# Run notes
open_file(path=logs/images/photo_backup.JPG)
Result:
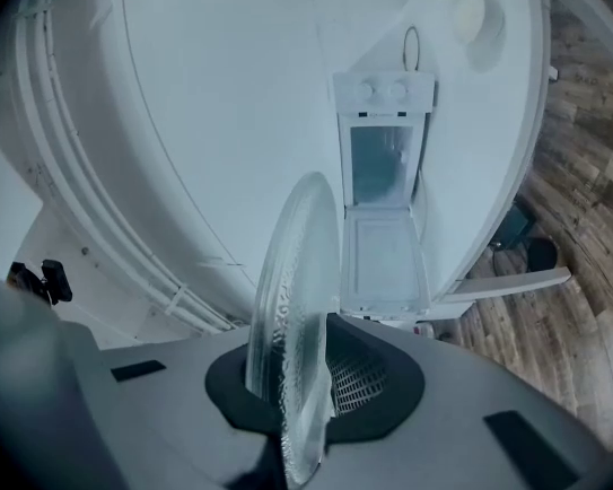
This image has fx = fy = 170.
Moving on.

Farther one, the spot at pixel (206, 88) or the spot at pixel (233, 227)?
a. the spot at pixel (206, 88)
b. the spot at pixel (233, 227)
b
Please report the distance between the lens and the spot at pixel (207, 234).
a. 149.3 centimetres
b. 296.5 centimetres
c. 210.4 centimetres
a
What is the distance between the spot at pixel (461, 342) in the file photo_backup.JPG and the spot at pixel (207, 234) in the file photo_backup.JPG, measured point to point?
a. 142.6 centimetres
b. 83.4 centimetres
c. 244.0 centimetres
c
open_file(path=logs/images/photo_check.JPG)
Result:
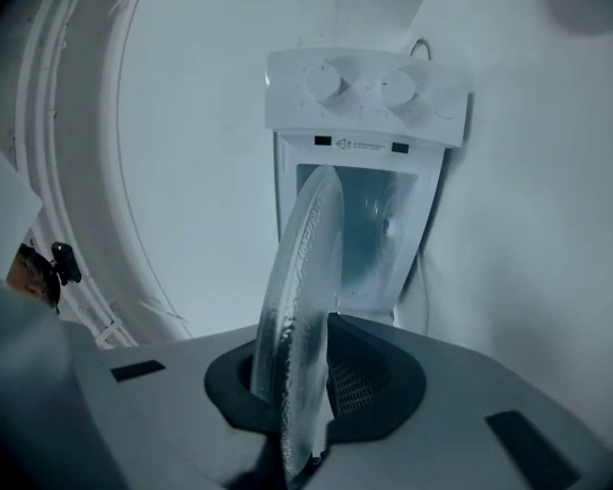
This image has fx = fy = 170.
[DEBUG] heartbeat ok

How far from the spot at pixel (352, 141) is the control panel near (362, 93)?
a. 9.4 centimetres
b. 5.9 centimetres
b
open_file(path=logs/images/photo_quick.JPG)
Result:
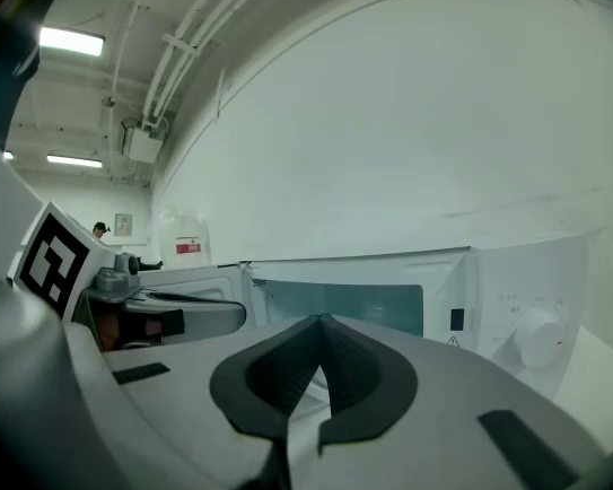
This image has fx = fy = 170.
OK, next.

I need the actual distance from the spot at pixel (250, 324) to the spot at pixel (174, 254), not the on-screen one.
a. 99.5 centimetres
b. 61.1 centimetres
a
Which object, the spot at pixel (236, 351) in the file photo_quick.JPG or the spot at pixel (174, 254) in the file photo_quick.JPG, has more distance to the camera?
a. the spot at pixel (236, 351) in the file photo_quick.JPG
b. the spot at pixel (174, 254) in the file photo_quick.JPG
b
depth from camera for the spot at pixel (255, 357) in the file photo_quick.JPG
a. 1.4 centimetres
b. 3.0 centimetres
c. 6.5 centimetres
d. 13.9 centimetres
c
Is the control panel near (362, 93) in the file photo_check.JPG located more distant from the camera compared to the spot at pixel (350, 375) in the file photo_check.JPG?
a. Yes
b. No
a
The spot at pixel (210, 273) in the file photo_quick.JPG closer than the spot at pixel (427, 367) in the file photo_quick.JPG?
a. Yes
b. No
b
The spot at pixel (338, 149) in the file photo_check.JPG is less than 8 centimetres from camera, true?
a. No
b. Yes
a
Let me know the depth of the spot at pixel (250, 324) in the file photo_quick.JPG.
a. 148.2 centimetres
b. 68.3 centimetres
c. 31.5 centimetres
c
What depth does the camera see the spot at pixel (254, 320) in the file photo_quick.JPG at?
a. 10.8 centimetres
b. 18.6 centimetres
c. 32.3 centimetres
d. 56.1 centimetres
c
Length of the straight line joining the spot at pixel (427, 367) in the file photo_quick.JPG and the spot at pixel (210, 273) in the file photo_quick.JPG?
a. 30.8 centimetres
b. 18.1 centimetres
a
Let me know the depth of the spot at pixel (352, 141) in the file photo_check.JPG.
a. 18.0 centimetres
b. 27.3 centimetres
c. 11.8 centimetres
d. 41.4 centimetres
a
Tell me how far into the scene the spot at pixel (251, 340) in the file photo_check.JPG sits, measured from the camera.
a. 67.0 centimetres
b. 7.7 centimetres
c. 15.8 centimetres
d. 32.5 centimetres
b
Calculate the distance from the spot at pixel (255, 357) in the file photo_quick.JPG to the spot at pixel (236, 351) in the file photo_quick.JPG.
1.0 centimetres
